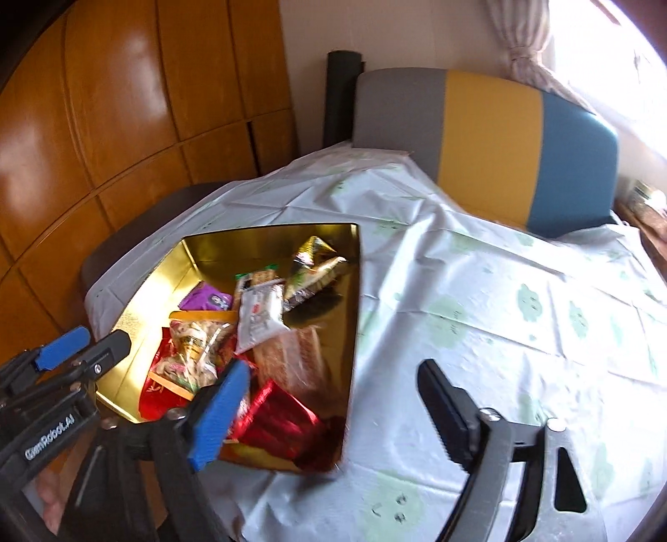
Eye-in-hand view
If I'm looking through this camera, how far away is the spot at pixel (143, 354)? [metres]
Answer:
0.252 m
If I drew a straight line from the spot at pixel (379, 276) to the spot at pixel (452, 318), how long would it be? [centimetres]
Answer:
10.1 cm
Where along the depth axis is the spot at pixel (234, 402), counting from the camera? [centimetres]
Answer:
9.5 cm
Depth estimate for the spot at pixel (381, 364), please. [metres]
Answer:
0.228 m
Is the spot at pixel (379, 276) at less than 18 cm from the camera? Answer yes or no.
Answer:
no
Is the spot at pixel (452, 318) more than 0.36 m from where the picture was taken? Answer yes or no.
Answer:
no
